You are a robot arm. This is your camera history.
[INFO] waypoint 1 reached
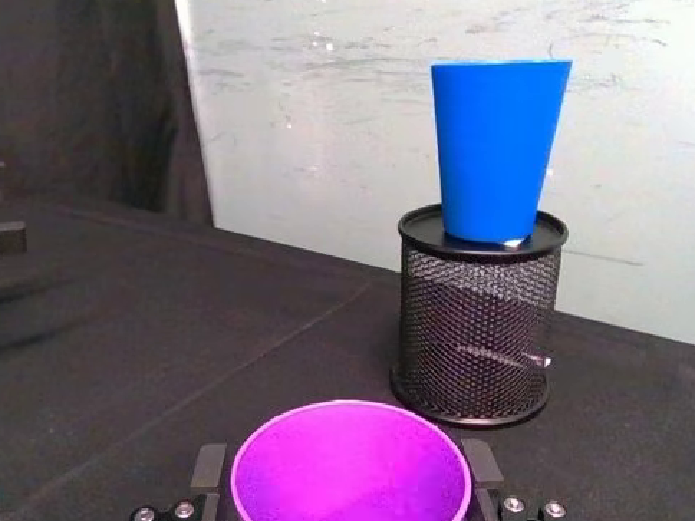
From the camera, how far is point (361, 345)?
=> ~38.0 centimeters.
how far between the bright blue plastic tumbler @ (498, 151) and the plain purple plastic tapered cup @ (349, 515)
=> ~16.9 centimeters.
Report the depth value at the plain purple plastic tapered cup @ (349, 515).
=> ~16.9 centimeters.
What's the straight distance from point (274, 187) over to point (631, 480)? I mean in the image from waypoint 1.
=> ~77.1 centimeters.
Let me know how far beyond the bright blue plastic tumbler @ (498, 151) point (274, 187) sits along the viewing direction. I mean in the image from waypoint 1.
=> ~69.6 centimeters.
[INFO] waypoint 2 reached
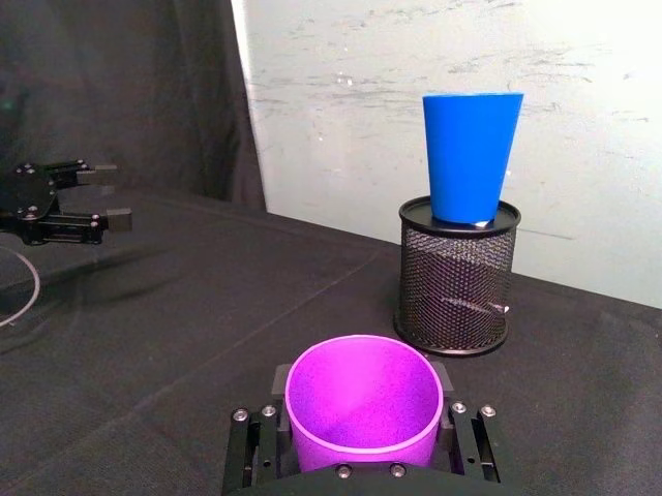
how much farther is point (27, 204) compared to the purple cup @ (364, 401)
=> ~14.3 centimeters.
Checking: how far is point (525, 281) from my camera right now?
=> ~39.6 centimeters.
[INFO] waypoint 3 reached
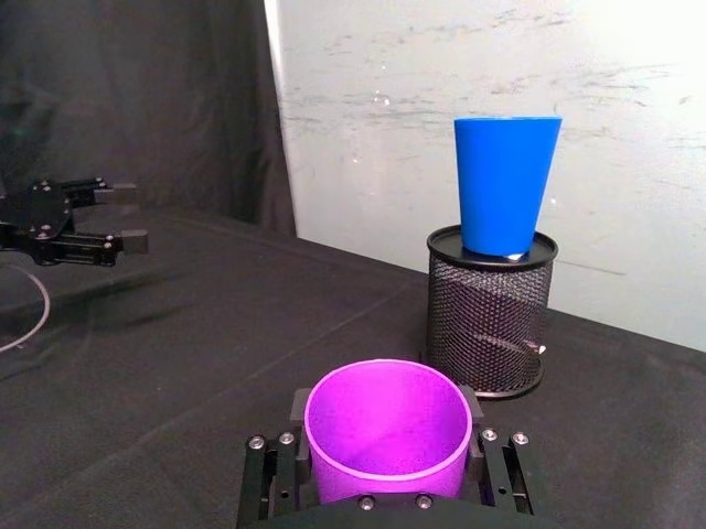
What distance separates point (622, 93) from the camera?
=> ~54.0 centimeters.
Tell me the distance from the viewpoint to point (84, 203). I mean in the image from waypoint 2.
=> ~75.3 centimeters.
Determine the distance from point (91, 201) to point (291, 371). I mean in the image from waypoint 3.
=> ~24.0 centimeters.
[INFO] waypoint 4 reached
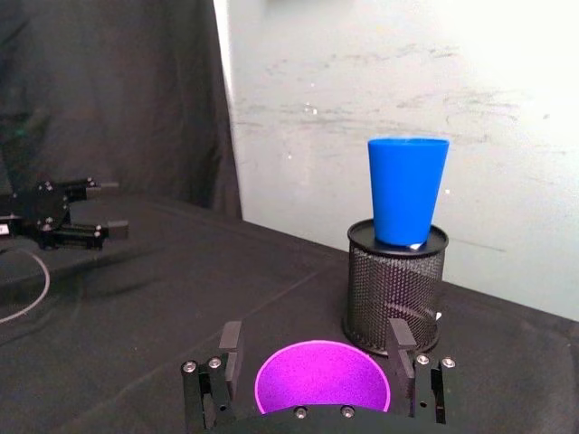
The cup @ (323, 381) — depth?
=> ~19.8 centimeters.
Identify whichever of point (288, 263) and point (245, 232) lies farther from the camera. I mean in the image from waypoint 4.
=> Point (245, 232).
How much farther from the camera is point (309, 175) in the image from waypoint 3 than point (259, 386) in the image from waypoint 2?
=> 74.2 centimeters.
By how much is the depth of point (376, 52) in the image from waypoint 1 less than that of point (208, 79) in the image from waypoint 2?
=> 13.3 centimeters.
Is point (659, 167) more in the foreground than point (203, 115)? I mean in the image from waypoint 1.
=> Yes.
